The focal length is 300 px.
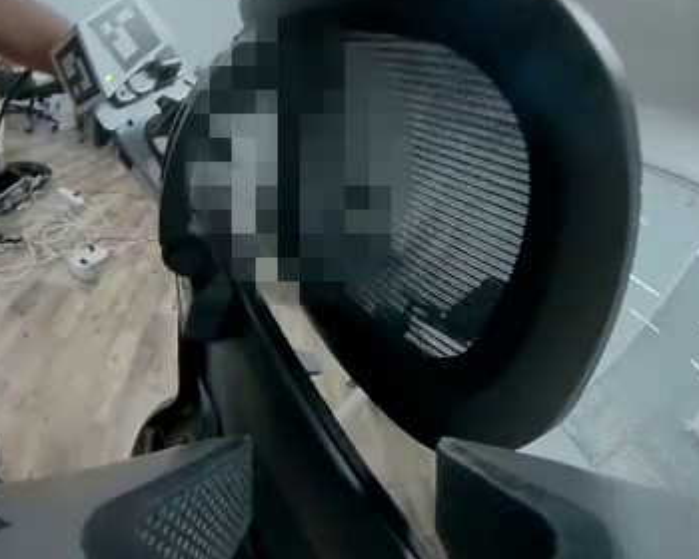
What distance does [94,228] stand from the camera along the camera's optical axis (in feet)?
4.454

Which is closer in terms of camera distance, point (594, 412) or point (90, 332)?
point (90, 332)

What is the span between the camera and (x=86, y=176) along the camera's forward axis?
1.657 meters

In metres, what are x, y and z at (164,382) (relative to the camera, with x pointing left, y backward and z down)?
(0.704, -0.998, 0.385)

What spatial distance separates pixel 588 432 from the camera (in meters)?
1.218

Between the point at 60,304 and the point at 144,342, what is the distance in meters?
0.384

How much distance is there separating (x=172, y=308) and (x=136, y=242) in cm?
54.7

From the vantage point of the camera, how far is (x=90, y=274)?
3.690 ft

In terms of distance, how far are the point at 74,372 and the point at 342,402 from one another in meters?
1.216

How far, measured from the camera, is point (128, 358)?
0.971m

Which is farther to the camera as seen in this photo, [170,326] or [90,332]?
[170,326]

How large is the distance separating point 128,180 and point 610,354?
3.377 meters

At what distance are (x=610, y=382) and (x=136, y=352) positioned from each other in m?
2.218

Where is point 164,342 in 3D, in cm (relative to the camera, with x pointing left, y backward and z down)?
(78.8, -114.5, 26.1)

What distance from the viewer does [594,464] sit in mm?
1121

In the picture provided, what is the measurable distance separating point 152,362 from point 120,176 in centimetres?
177.2

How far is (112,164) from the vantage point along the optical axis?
201.3cm

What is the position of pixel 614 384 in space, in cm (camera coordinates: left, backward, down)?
(-136.7, -121.0, 51.5)

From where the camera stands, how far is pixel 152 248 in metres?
1.578

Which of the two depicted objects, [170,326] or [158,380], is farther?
[170,326]

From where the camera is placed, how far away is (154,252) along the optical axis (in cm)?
156.5
